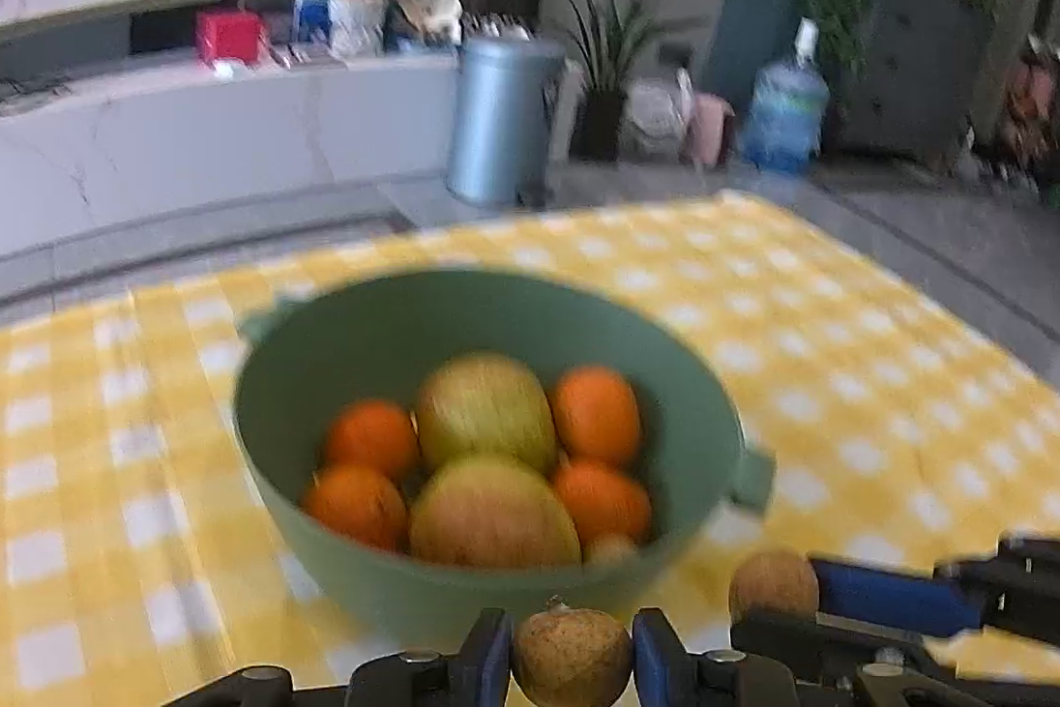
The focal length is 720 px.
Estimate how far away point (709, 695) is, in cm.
10.5
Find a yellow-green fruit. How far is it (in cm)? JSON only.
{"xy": [482, 405], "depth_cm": 30.1}
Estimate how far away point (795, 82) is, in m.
2.240
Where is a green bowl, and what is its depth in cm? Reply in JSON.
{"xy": [369, 339], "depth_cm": 32.4}
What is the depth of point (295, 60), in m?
1.420
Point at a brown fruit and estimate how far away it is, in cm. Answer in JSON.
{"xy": [772, 579], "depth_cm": 19.6}
